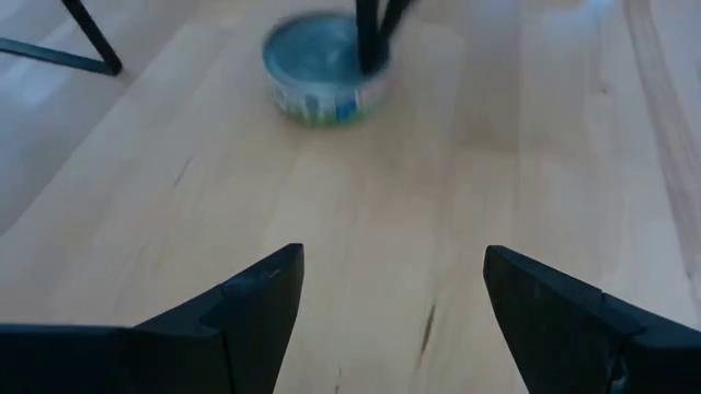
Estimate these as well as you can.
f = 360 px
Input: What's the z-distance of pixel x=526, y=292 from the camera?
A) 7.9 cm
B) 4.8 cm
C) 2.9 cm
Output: A) 7.9 cm
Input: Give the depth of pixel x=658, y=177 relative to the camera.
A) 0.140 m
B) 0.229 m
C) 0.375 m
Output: B) 0.229 m
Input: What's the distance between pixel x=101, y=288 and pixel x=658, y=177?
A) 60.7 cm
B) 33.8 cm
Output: B) 33.8 cm
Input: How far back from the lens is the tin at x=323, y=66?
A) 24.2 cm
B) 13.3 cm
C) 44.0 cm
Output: A) 24.2 cm
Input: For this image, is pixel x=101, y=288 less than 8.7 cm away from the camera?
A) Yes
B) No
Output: B) No
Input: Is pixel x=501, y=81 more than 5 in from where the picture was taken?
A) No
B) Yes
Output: B) Yes
